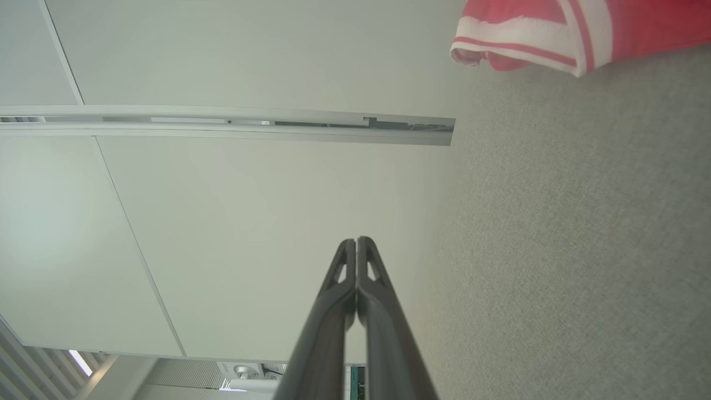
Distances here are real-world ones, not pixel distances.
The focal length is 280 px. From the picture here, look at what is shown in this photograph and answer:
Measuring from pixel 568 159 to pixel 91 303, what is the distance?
5.052 ft

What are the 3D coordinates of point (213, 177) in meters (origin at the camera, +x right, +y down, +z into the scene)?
(-0.430, -0.066, 0.822)

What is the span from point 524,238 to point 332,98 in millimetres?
616

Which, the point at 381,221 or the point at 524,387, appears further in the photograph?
the point at 381,221

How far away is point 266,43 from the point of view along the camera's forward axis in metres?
0.682

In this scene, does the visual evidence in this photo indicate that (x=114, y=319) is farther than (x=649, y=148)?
Yes

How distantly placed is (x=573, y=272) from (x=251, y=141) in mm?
773

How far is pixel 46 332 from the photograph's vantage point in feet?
3.647

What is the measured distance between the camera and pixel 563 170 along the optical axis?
0.627 feet

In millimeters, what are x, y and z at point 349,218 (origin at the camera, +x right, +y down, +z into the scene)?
(-24, 58, 862)

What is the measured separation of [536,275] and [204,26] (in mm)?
827

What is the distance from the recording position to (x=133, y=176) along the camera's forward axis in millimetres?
829

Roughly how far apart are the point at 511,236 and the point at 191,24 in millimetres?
814

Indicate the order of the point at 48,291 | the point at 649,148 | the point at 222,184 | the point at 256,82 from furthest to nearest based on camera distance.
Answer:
the point at 48,291, the point at 222,184, the point at 256,82, the point at 649,148

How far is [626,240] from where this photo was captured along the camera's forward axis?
144 mm

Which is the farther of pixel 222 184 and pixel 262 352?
pixel 262 352

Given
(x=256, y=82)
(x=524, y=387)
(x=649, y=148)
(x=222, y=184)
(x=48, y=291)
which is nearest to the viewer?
(x=649, y=148)

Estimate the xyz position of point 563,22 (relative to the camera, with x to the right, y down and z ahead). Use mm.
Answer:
(113, -97, 153)

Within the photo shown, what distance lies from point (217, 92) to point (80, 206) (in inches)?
24.53

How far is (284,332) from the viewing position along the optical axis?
42.45 inches

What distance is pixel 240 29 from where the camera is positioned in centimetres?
67.1

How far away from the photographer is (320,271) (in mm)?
949

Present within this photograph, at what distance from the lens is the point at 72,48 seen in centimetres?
69.2
